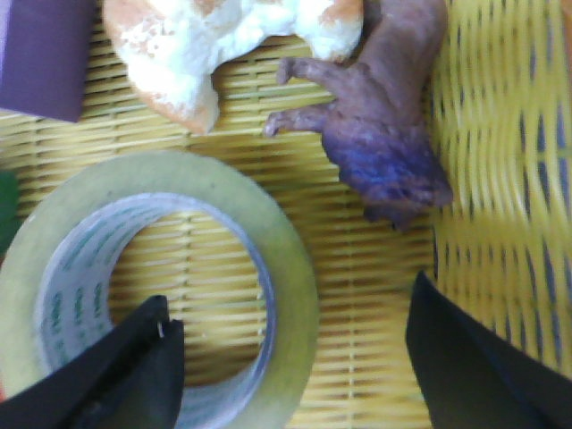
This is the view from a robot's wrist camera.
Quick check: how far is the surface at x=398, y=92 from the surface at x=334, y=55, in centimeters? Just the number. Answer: 2.7
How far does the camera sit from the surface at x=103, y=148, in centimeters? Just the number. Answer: 20.4
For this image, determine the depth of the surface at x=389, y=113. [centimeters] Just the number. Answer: 16.1
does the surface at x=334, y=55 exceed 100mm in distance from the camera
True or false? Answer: True.
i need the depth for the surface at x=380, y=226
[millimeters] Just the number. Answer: 193
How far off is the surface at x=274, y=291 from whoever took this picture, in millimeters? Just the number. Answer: 146
